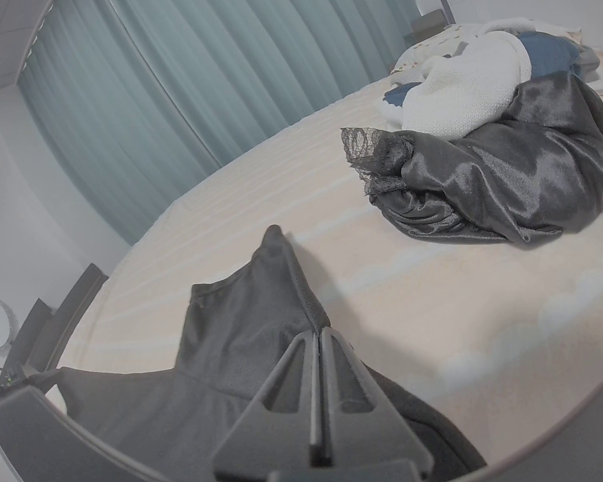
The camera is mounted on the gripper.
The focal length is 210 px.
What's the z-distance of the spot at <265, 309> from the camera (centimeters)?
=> 15.8 centimeters.
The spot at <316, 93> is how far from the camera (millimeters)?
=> 1091 millimeters.
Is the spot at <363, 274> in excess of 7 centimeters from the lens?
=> Yes.
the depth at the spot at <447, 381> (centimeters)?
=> 7.4 centimeters.
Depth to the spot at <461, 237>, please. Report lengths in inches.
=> 4.6 inches.
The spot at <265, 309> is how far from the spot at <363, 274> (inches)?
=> 3.1 inches.
